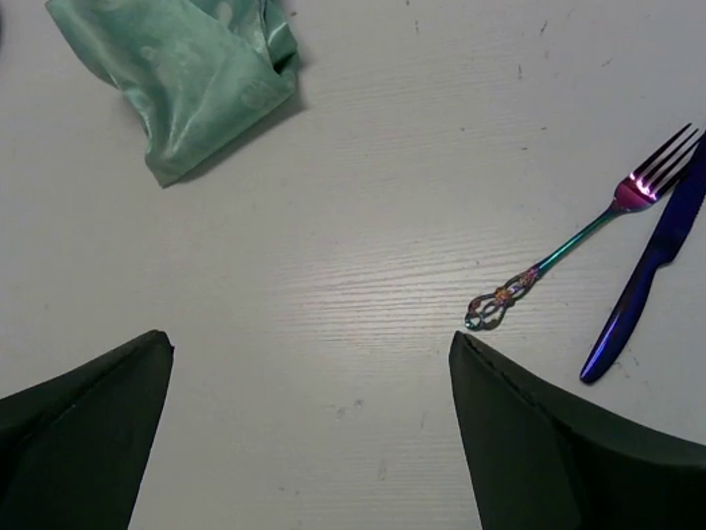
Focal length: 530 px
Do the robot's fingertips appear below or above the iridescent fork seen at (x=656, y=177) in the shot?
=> below
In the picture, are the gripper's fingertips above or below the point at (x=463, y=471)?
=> above
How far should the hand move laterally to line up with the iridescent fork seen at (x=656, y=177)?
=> 23 centimeters right
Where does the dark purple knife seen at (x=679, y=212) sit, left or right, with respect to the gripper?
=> right
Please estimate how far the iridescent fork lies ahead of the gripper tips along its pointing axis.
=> 21 centimeters
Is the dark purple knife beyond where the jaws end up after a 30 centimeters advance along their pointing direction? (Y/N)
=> N
